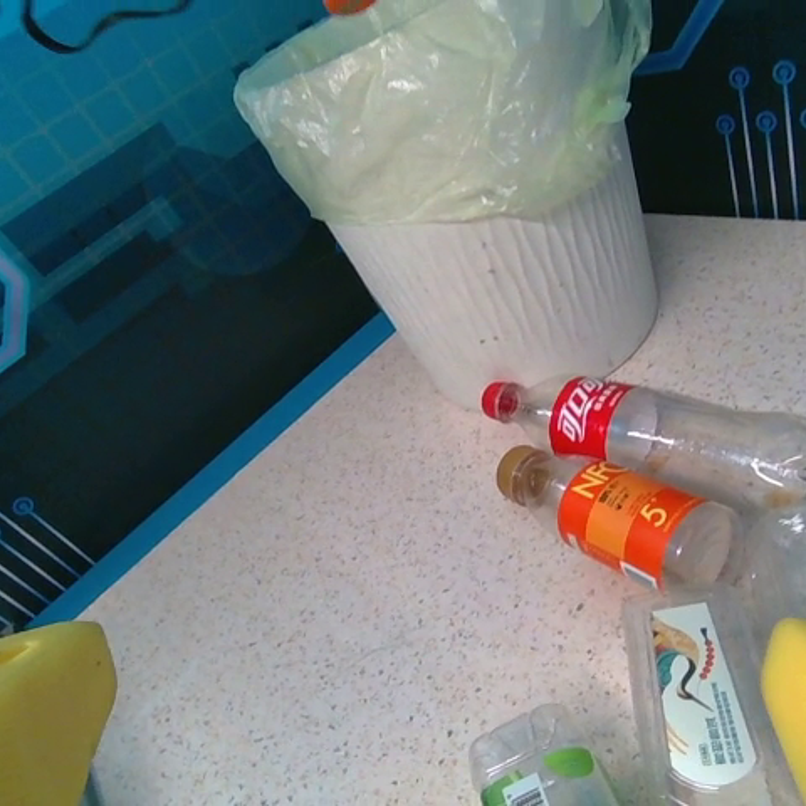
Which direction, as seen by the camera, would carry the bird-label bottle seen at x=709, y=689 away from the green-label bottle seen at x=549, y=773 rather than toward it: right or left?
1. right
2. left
1. right
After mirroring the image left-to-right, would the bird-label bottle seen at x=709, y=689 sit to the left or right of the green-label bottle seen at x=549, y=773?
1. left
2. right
1. left
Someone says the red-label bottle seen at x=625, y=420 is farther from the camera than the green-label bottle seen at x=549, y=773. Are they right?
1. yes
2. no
1. yes
